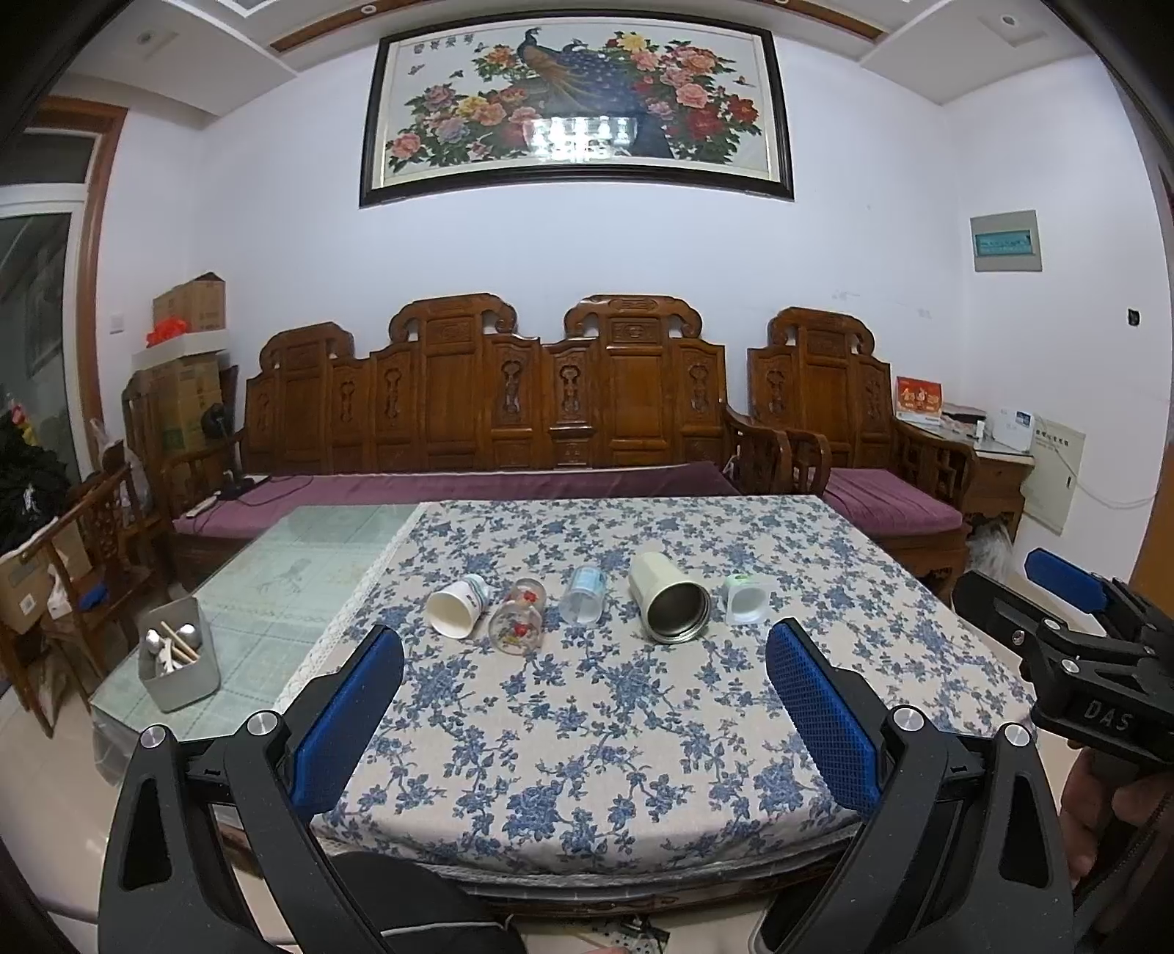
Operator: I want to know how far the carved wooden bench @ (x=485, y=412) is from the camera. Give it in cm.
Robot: I'd estimate 168.3 cm.
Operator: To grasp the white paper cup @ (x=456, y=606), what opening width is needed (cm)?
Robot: Just about 6.6 cm.
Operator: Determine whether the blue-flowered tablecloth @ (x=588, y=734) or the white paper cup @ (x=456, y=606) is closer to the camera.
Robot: The blue-flowered tablecloth is nearer the lens.
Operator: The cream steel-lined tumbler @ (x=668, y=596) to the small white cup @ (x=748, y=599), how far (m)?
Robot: I'd say 0.125 m.
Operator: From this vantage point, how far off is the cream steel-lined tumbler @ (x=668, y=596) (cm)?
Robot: Approximately 56.5 cm.
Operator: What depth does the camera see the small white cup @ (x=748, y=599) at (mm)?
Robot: Its depth is about 594 mm.
